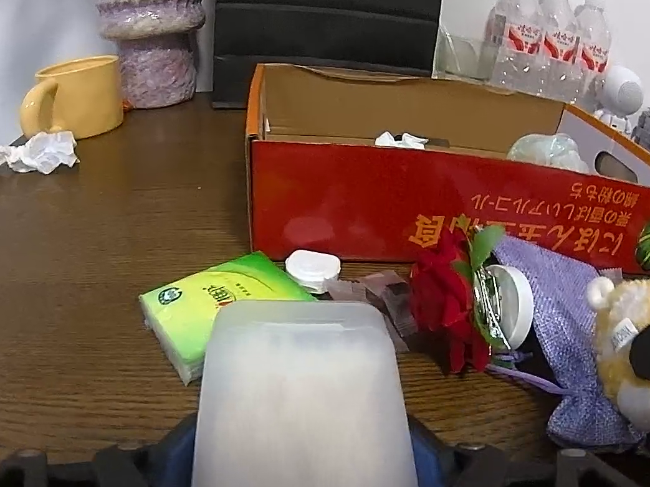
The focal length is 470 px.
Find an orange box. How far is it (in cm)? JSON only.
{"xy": [324, 190], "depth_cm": 23.0}
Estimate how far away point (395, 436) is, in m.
0.12
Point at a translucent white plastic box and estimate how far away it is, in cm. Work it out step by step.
Pixel: (303, 451)
Edges: (196, 427), (407, 427)
Apparent size = 407 - 196 = 211 px
Actual size: about 5.5 cm
Depth = focal length * actual size / apparent size = 470 * 5.5 / 211 = 12.3 cm
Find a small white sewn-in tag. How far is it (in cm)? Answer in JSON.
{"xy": [625, 330], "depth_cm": 14.0}
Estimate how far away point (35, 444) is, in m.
0.16
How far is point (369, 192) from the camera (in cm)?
23.1
